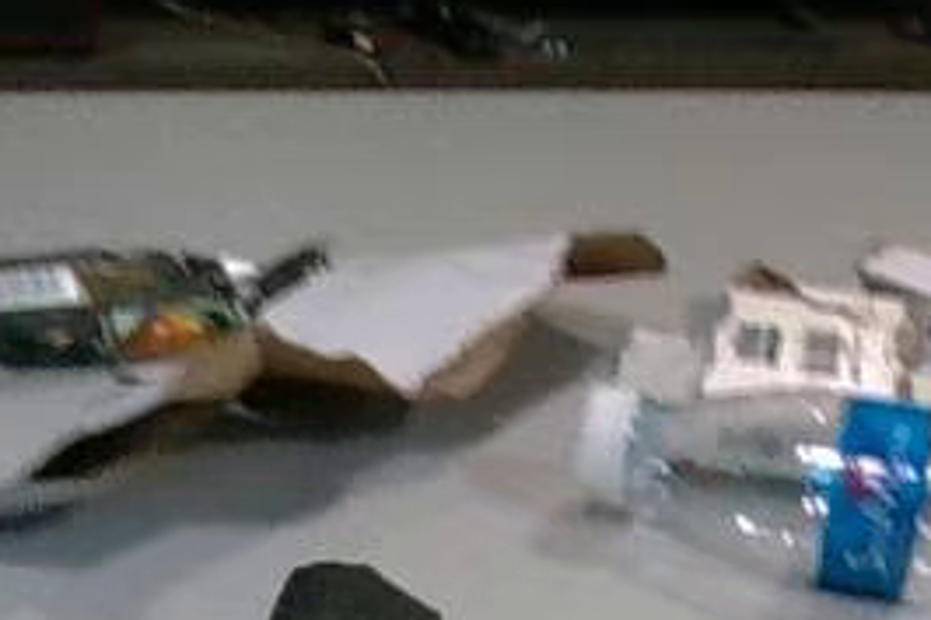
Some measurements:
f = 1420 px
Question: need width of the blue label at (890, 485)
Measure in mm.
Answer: 25mm

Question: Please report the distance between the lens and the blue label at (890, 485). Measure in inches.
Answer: 13.4in

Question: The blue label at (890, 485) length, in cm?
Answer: 4.9cm

